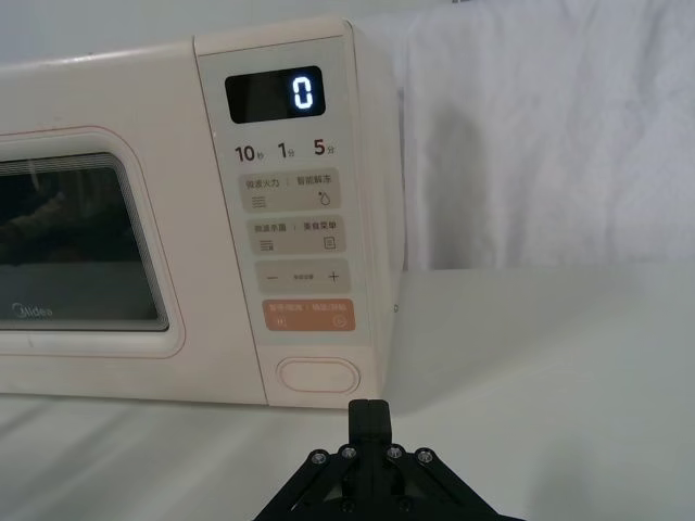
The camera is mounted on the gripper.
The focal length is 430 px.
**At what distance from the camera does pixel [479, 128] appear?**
~21.2 inches

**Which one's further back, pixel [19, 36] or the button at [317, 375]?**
Pixel [19, 36]

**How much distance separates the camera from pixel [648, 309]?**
~15.8 inches

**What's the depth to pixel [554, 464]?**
~10.0 inches

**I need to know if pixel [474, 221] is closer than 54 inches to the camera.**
Yep

